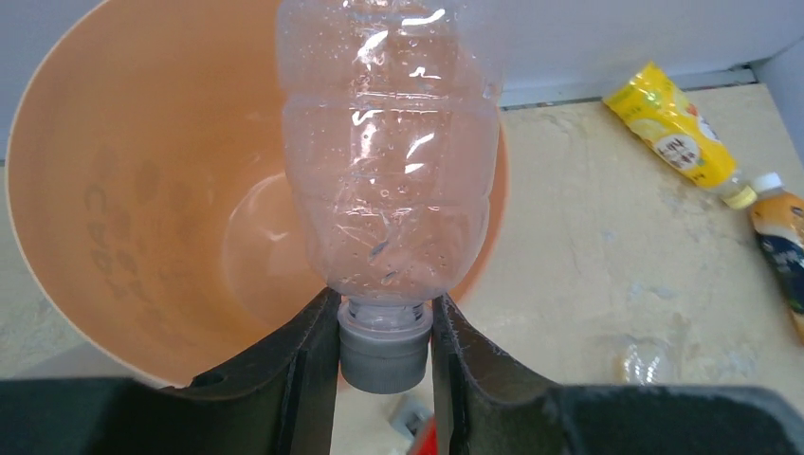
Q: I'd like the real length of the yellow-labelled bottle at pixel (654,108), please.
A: 8.6 inches
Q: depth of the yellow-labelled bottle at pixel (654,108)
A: 18.7 inches
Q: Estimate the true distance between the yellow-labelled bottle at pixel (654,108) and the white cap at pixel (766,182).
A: 6.9 inches
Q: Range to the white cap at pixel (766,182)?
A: 19.6 inches
